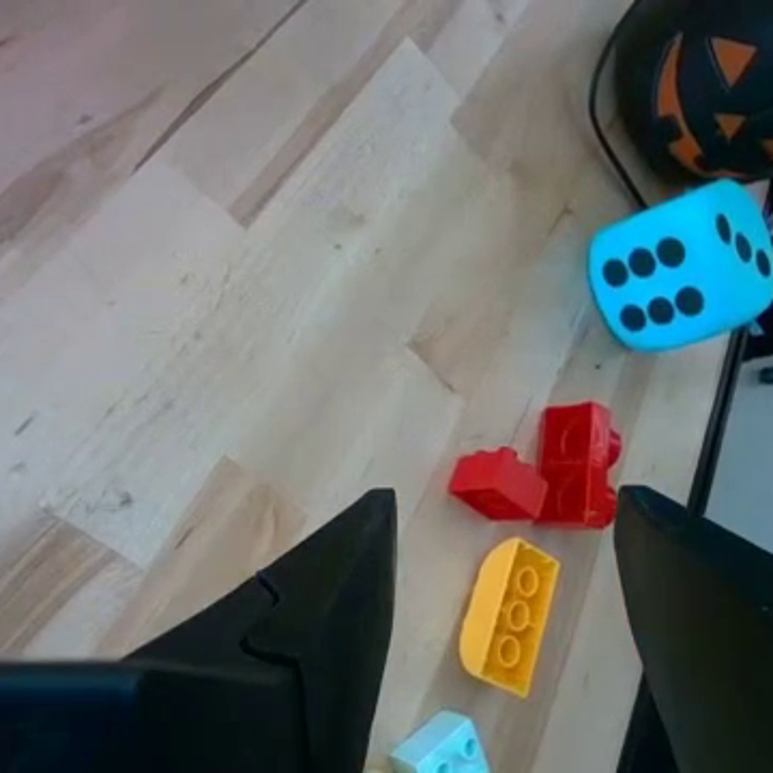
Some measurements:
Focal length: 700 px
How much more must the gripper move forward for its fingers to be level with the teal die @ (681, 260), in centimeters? 28.2 centimeters
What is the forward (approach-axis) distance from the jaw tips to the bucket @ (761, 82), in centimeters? 33.6 centimeters
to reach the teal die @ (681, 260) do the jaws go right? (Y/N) Y
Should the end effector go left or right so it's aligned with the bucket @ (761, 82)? right
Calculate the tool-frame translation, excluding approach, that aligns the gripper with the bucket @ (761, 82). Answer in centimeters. right: 16.6 centimeters; up: 8.8 centimeters
